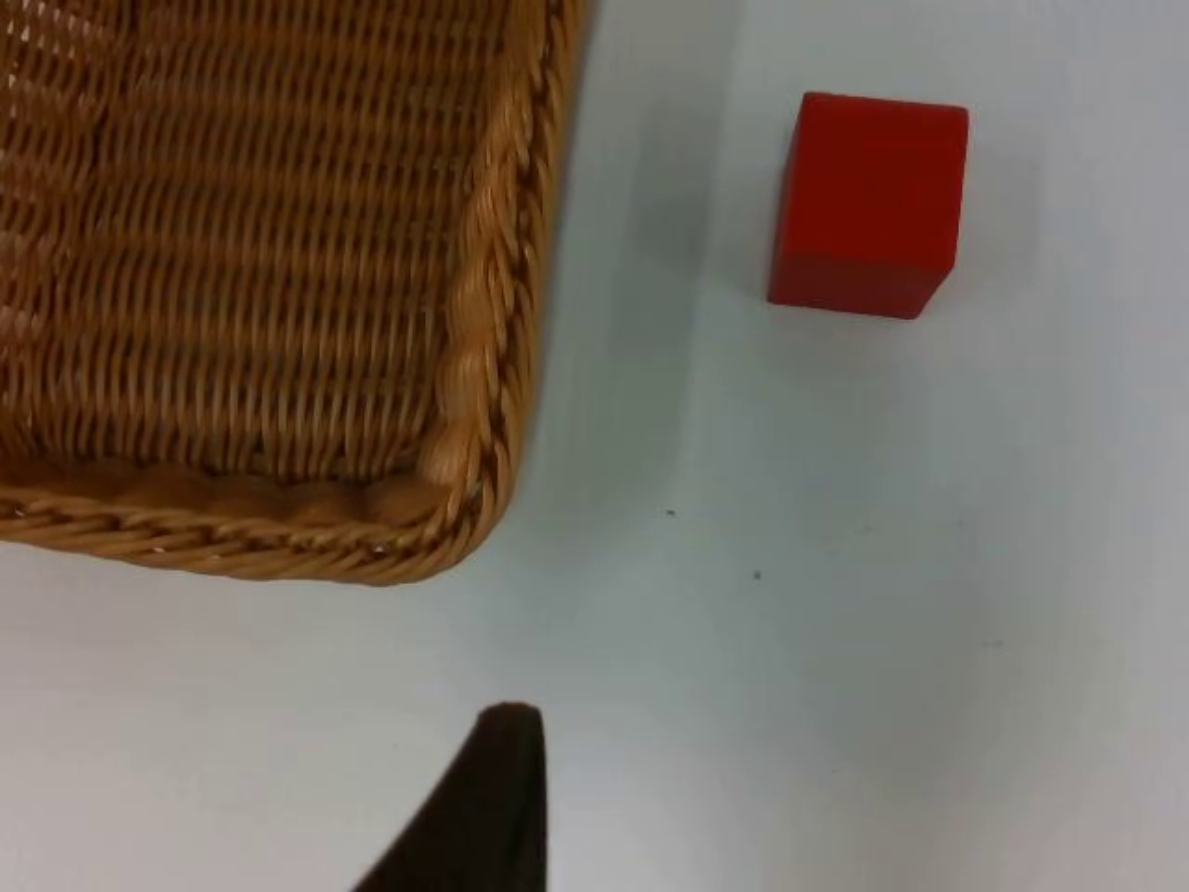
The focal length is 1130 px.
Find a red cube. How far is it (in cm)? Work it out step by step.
Position in the image: (870, 201)
Edges: (858, 312), (881, 99)
Apparent size = √((881 - 858)² + (312 - 99)²) = 214 px
Real size ≈ 6.5 cm
Distance from the camera = focal length × real size / apparent size = 1130 × 6.5 / 214 = 34.3 cm
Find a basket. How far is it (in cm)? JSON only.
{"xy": [489, 277], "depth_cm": 32.5}
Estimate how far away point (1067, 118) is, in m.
0.388
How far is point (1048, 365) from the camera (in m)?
0.370
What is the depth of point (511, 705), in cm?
35.0
